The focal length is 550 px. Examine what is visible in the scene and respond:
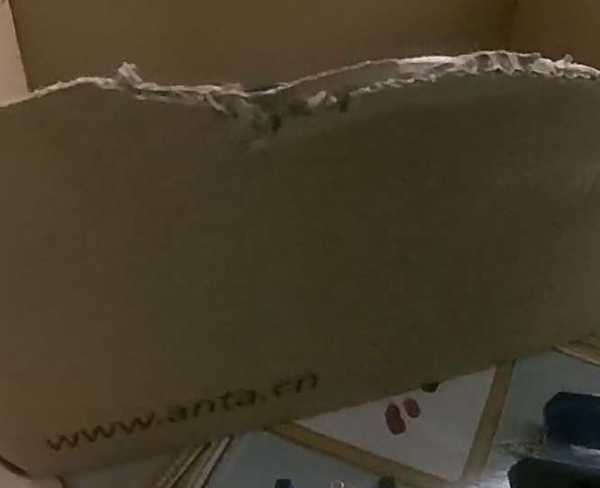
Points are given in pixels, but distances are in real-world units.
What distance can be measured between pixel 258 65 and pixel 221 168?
0.23 metres

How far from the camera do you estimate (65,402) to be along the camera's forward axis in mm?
120

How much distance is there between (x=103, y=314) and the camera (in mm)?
105

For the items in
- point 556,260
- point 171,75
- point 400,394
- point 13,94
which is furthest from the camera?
point 171,75

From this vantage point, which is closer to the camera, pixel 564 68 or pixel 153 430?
pixel 564 68

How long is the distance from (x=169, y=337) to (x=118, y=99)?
5.8 centimetres

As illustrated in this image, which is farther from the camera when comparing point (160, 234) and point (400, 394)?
point (400, 394)

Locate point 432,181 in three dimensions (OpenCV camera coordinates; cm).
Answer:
(2.5, -1.3, 10.5)

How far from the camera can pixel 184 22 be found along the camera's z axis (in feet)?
0.91

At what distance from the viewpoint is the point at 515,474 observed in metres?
0.13

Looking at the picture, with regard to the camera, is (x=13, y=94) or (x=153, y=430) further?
(x=13, y=94)

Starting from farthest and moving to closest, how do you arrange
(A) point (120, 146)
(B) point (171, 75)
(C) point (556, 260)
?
1. (B) point (171, 75)
2. (C) point (556, 260)
3. (A) point (120, 146)

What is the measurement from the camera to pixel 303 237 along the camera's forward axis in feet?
0.35

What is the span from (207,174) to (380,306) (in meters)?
0.06

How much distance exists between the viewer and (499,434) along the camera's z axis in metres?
0.16

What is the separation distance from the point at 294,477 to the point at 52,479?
2.91 inches

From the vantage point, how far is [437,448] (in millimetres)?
153

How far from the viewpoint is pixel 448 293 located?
13.6 cm

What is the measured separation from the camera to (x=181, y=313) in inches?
4.40

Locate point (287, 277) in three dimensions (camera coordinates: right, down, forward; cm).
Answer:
(-0.2, 0.7, 11.4)

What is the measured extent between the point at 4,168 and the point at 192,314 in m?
0.05

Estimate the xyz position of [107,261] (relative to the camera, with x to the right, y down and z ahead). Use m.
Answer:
(-0.035, 0.002, 0.096)
